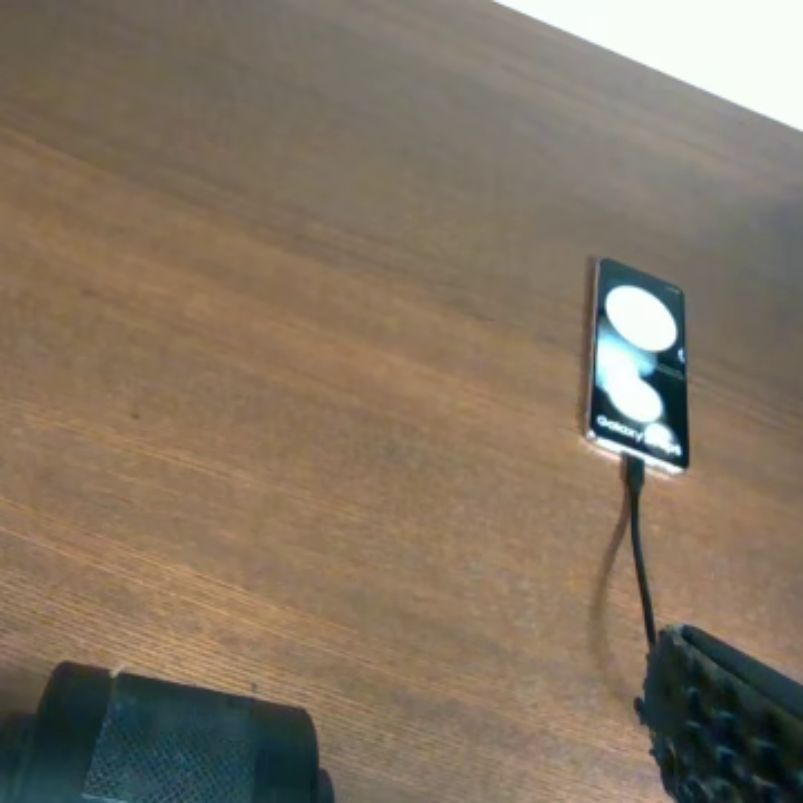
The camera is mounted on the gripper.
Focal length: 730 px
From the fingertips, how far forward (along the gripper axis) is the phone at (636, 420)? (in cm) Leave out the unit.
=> 34.2
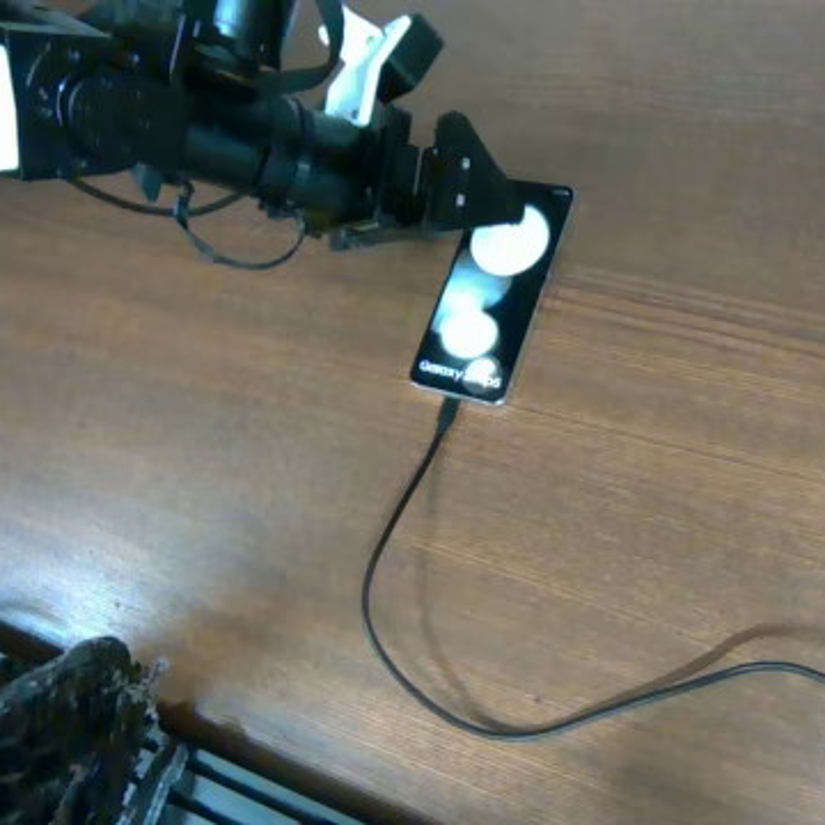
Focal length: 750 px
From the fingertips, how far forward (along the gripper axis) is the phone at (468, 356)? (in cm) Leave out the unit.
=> 39.6
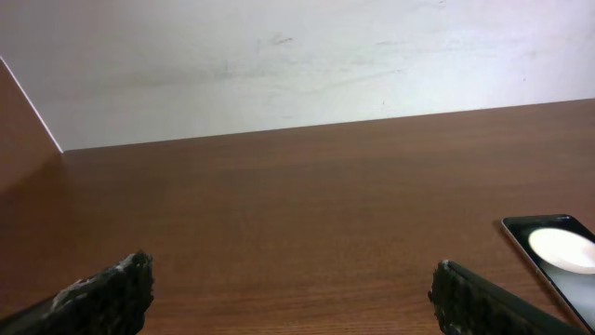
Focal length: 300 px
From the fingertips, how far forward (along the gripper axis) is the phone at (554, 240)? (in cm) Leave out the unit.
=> 16.2
